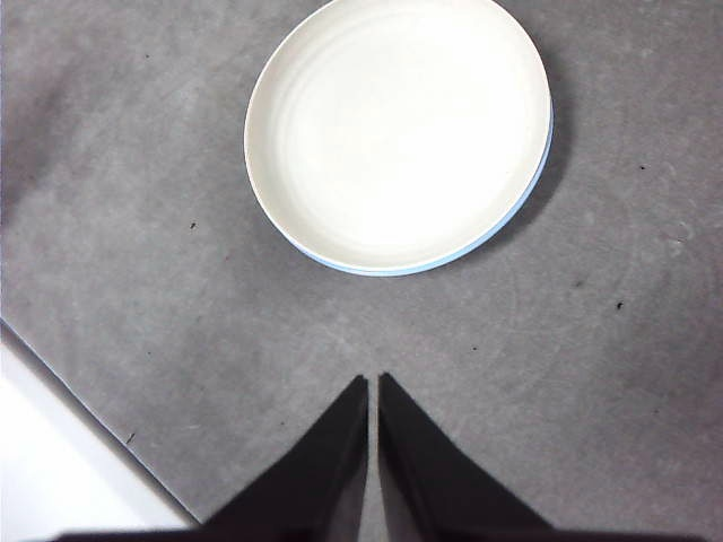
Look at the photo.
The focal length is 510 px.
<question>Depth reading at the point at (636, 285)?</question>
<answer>292 mm</answer>
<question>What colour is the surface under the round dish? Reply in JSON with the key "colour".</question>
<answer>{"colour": "grey"}</answer>
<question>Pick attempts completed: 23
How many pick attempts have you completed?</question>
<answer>23 pick attempts</answer>
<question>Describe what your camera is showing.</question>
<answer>A round, shallow dish rests on a speckled grey surface, with dark gripper fingers at the bottom and a pale area in the lower left corner.</answer>
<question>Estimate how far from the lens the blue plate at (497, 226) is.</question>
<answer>299 mm</answer>
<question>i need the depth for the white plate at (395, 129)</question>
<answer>359 mm</answer>
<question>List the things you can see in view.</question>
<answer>A plate, a grey surface, gripper fingers</answer>
